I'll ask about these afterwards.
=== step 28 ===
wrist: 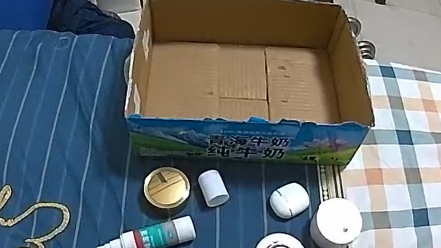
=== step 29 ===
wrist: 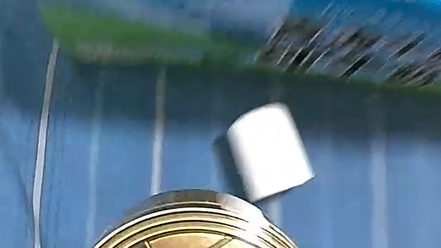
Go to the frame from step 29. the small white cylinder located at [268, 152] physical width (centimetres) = 3.8
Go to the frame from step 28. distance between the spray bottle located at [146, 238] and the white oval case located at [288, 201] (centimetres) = 20.6
